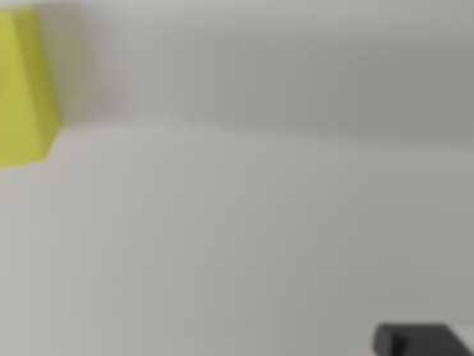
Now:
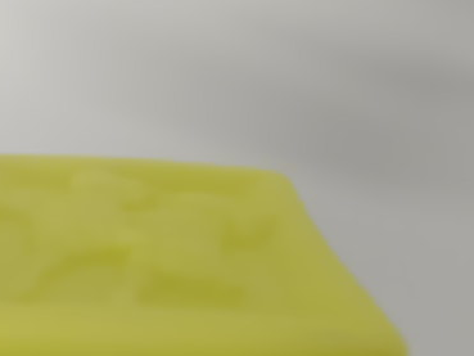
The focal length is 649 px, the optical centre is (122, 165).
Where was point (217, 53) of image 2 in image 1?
[74, 1]
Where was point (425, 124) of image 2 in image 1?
[339, 25]
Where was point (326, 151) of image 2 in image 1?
[233, 85]
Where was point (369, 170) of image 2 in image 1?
[289, 95]
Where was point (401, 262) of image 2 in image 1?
[359, 195]
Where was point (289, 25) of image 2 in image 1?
out of view
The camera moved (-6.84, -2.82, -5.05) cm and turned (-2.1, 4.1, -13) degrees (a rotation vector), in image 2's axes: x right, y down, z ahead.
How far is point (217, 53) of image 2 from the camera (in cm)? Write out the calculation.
Same point in image 1: (74, 1)
Lens distortion: small
Without the rotation = (74, 1) rotated by (2.1, -4.1, 13) degrees = (68, -37)
Parallax in x = 68 - 217 = -149 px
Pixels from centre = 68 - 122 = -54 px
Depth = (focal length × move right - pixels from centre × move ahead) / parallax = (649 × (-6.84) - (-54) × (-5.05)) / (-149) = (-4439.16 - 272.7) / (-149) = -4711.86 / (-149) = 31.6 cm
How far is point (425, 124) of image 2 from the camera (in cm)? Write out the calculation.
Same point in image 1: (339, 25)
Lens distortion: small
Without the rotation = (339, 25) rotated by (2.1, -4.1, 13) degrees = (318, 50)
Parallax in x = 318 - 425 = -107 px
Pixels from centre = 318 - 122 = 196 px
Depth = (focal length × move right - pixels from centre × move ahead) / parallax = (649 × (-6.84) - 196 × (-5.05)) / (-107) = (-4439.16 - (-989.8)) / (-107) = -3449.36 / (-107) = 32.2 cm
